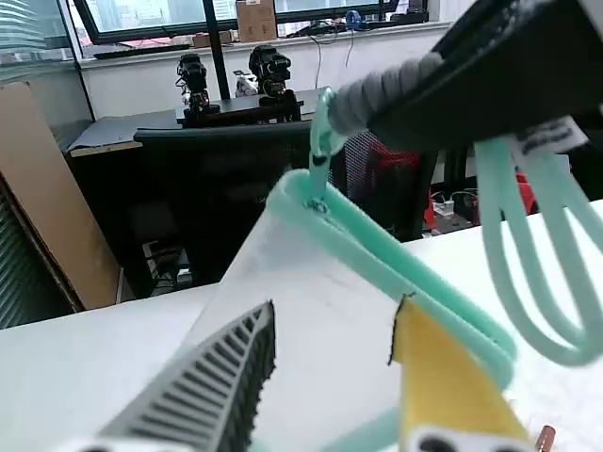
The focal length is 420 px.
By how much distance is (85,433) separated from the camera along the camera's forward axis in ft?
1.218

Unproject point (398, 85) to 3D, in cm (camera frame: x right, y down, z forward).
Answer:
(2.9, -4.3, 12.8)

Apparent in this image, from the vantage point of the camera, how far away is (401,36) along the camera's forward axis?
83.84 inches

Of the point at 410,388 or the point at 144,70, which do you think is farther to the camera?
the point at 144,70

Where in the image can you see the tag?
(546, 141)

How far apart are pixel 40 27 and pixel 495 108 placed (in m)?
1.758

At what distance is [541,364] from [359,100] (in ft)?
1.158

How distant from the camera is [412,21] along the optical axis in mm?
2121

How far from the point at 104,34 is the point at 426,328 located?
7.440ft

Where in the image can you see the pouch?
[310,292]

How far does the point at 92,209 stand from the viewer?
1.469 meters

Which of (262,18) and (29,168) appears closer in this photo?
(29,168)

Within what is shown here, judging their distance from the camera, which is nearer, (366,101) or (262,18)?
(366,101)

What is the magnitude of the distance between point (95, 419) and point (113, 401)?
2.1 centimetres

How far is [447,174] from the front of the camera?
2.500 meters

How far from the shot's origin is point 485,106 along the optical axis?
0.102 meters

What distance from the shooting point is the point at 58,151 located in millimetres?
1316

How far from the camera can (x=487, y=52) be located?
9.3cm

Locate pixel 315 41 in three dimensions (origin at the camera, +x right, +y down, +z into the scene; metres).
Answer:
(0.062, -0.887, 2.039)
